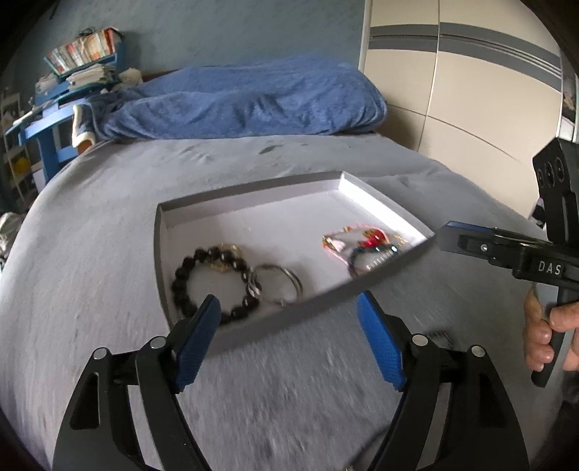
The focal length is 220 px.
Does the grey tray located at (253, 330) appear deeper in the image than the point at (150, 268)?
No.
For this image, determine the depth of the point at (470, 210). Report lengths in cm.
39.2 cm.
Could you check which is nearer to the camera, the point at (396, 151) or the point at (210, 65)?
The point at (396, 151).
